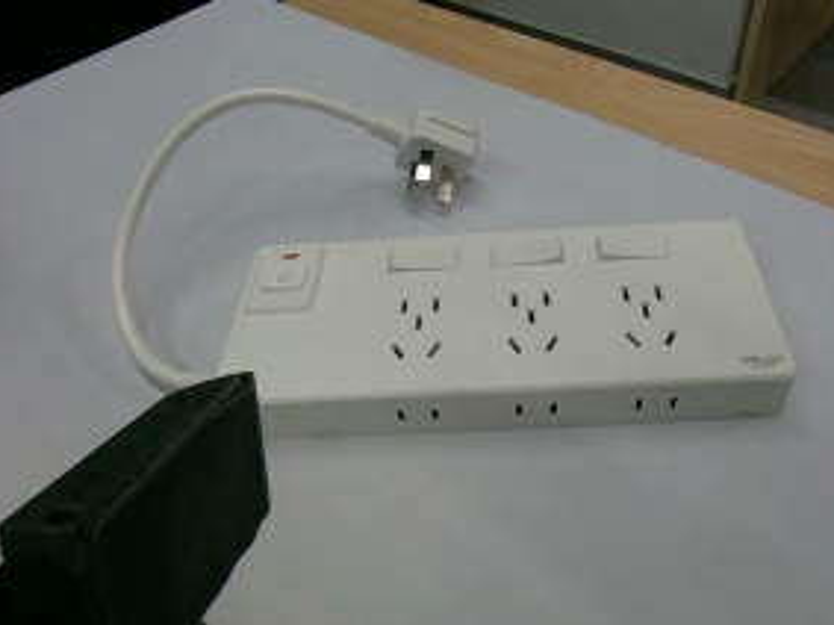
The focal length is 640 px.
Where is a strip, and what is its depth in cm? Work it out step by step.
Location: (511, 334)
Opposite edges: (224, 347), (777, 315)
Span in the image = sqrt((777 - 224)^2 + (347 - 315)^2) = 554 px
Real span ≈ 21.2 cm
Depth = focal length * real span / span in the image = 640 * 21.2 / 554 = 24.5 cm
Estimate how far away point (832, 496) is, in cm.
21.9
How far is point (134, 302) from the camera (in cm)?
30.5
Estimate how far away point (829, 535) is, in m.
0.211
